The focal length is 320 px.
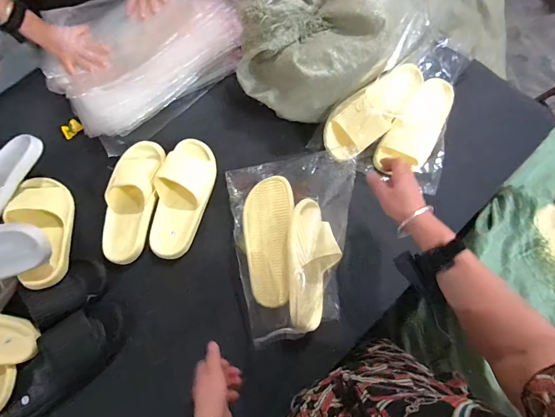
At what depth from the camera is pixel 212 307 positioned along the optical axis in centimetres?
65.4

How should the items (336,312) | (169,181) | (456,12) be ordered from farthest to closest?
1. (456,12)
2. (169,181)
3. (336,312)

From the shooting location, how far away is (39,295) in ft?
2.030

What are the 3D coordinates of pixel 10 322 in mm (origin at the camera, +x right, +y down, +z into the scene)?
(-495, 216, 607)

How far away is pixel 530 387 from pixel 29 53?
165.3 cm

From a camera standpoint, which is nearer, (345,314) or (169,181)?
(345,314)

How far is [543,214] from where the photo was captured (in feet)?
2.632

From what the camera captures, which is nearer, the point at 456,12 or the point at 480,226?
the point at 480,226

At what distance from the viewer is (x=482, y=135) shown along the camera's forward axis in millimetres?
692

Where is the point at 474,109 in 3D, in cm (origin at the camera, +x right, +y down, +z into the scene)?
(42.8, -20.9, 70.3)

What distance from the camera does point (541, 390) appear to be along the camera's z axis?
10.66 inches

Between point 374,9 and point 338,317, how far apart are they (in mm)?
586

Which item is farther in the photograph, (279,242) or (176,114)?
(176,114)

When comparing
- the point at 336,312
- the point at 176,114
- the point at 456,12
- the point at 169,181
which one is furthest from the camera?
the point at 456,12

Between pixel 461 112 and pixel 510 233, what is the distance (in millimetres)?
298

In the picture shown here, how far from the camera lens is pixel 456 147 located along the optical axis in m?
0.683

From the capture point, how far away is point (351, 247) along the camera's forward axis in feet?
2.204

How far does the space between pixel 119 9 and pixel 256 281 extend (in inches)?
29.11

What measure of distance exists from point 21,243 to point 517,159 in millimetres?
1004

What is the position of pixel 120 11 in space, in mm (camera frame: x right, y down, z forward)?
(-377, -468, 847)

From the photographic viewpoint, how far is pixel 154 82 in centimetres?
74.8

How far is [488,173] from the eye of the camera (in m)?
0.695

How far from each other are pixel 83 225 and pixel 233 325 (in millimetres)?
383
